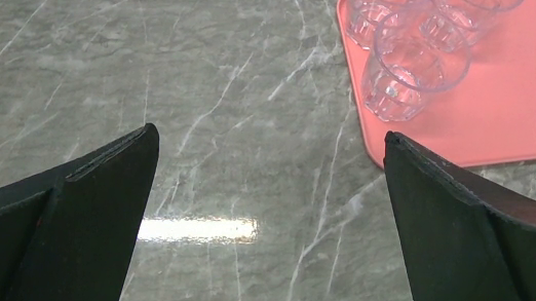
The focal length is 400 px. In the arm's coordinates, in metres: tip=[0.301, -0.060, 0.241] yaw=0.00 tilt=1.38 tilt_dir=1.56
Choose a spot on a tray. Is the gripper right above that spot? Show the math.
Tray: pixel (535, 98)
Where the gripper would land: (255, 236)
Gap right in the picture ≈ 0.293 m
Gap up in the picture ≈ 0.147 m
Picture right, in the arm's axes = (cos(yaw), sin(yaw)) = (cos(0.00), sin(0.00)) = (1.000, 0.000)
Picture up, in the arm's axes = (-sin(yaw), cos(yaw)) = (0.000, 1.000)
Move = gap right × picture right + gap up × picture up = 0.293 × (1.000, 0.000) + 0.147 × (0.000, 1.000) = (0.293, 0.147) m
Target = tip + move = (0.301, -0.060) + (0.293, 0.147) = (0.594, 0.087) m
Distance to move = √(0.293² + 0.147²) = 0.328 m
Lined up (within 0.02 m)? 0.328 ≥ 0.02, so no
